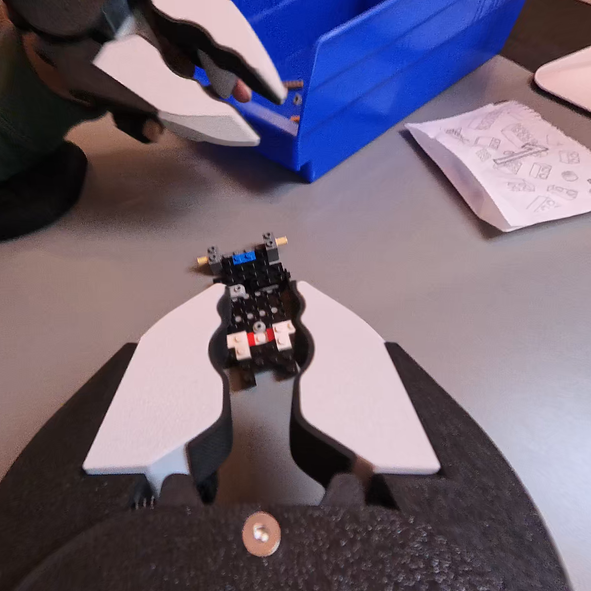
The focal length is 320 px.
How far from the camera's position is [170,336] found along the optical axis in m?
0.093

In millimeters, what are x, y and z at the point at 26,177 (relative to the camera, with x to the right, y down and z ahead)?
(-250, -109, 279)

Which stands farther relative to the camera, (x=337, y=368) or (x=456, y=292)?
(x=456, y=292)

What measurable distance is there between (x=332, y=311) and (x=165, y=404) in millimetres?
60

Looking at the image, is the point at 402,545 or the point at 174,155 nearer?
the point at 402,545

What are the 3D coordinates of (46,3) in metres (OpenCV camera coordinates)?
(-0.127, -0.149, 0.157)

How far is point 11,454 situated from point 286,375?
164 mm

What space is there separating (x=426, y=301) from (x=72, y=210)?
12.10 inches

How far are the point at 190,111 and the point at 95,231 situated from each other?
15.3cm

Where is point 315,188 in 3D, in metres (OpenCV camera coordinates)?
(0.015, -0.087, 0.272)

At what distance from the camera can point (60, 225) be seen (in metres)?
0.272

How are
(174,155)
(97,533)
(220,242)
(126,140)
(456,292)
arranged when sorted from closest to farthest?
(97,533) < (456,292) < (220,242) < (174,155) < (126,140)

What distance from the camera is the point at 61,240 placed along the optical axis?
10.29 inches

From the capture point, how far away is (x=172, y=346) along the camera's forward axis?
0.089 m

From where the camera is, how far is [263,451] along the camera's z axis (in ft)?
0.535

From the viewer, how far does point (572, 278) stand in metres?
0.209

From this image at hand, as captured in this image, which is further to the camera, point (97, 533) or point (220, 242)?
point (220, 242)

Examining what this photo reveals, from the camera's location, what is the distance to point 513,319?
19.7 cm

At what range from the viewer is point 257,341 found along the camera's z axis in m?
0.191

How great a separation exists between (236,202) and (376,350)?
0.695 ft

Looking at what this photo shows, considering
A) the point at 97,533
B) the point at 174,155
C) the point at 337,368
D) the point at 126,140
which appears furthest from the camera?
the point at 126,140

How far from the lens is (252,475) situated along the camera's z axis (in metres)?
0.157
